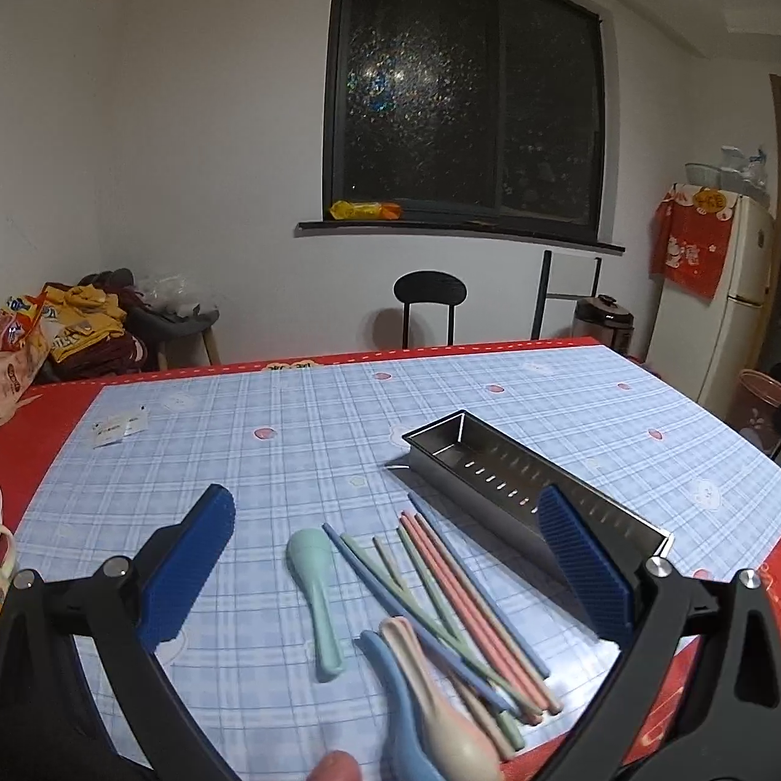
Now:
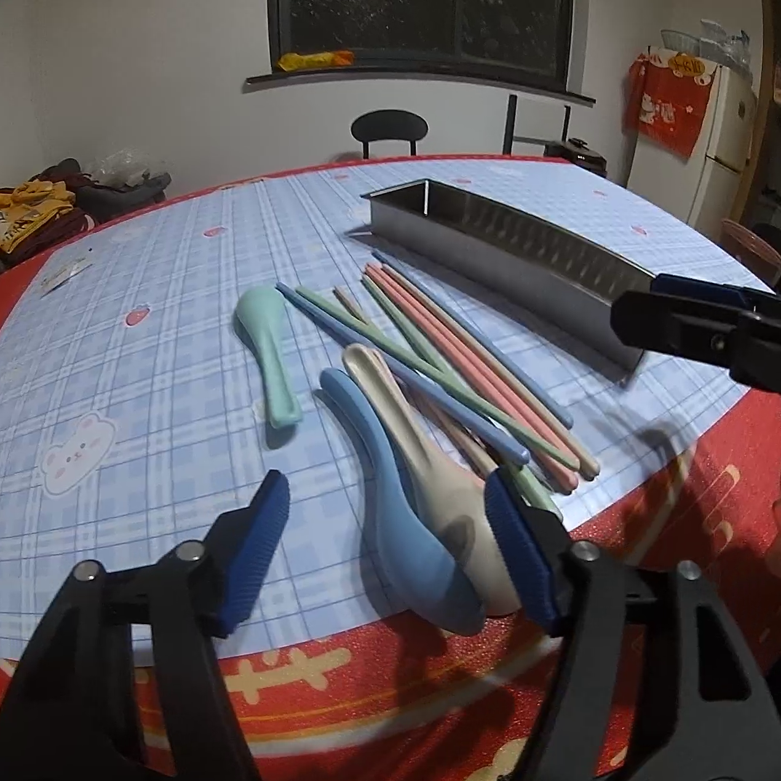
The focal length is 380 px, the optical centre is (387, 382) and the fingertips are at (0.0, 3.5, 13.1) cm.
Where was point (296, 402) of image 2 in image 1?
[341, 651]
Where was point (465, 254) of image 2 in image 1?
[489, 514]
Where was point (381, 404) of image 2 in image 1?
[406, 662]
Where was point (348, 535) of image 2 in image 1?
[373, 747]
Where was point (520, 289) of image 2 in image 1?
[530, 549]
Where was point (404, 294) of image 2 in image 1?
[432, 552]
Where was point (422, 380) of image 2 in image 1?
[440, 645]
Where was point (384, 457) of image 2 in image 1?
[405, 705]
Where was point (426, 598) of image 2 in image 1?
out of view
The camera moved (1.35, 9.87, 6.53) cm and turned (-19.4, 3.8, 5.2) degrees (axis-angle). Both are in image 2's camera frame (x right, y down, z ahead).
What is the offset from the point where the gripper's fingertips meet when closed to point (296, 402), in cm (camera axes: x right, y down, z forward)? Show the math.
Same point in image 1: (341, 651)
Lens distortion: too large to triangulate
Estimated depth ≈ 19.4 cm
Right of the camera = (x - centre x) · depth / focal length = (296 - 387) · 19.4 / 380 = -4.6 cm
Down from the camera = (y - centre y) · depth / focal length = (402 - 382) · 19.4 / 380 = 1.0 cm
From the fingertips = (right, down, depth) - fingertips = (-4.6, 1.0, 19.4) - (0.0, 3.5, 13.1) = (-4.6, -2.5, 6.3) cm
Between the fingers? no
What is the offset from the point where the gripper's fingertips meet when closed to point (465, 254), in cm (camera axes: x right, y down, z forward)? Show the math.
Same point in image 1: (489, 514)
Lens distortion: too large to triangulate
Estimated depth ≈ 28.4 cm
Right of the camera ≈ 6.2 cm
Down from the camera ≈ -10.1 cm
From the fingertips = (right, down, depth) - fingertips = (6.2, -10.1, 28.4) - (0.0, 3.5, 13.1) = (6.2, -13.6, 15.3) cm
Between the fingers? no
